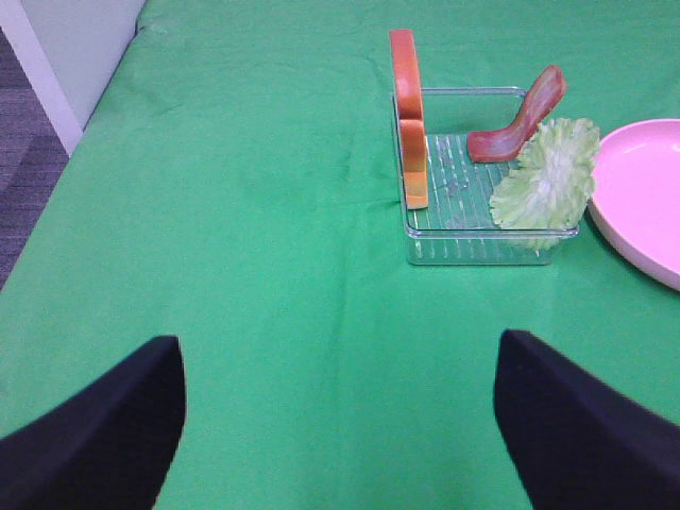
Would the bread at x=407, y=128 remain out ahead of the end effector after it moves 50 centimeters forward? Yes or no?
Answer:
no
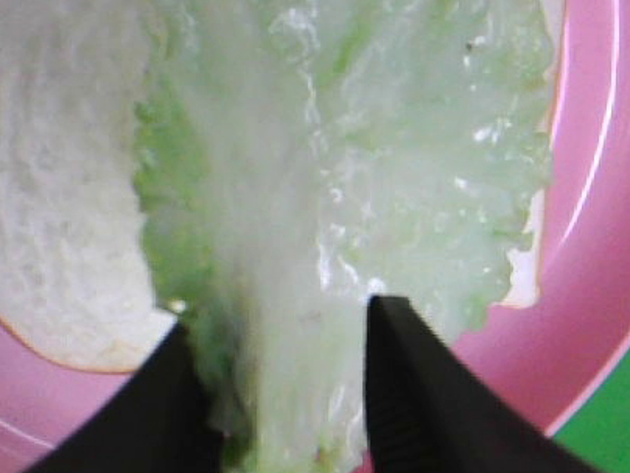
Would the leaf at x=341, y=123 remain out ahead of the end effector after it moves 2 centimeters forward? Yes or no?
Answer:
no
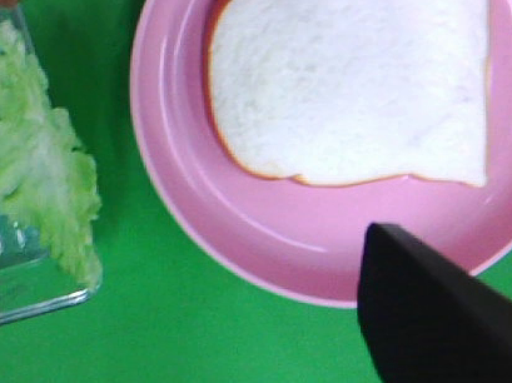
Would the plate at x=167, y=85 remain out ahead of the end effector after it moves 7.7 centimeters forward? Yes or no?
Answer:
yes
